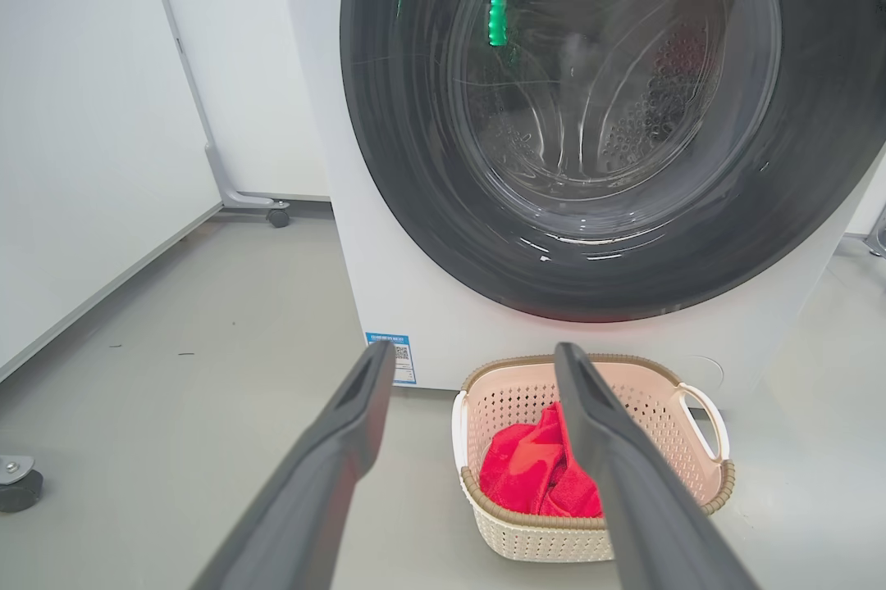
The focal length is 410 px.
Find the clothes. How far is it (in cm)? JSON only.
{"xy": [526, 468], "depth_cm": 43.9}
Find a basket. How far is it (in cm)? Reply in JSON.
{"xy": [715, 483], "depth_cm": 39.0}
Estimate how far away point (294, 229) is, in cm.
112.0
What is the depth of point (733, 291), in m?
0.460
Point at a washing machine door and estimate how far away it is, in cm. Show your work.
Position in the image: (819, 189)
Edges: (364, 161), (872, 161)
Apparent size = 872 - 364 = 508 px
Physical size ≈ 44.1 cm
Distance = focal length × physical size / apparent size = 410 × 44.1 / 508 = 35.6 cm
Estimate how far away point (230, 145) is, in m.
1.003
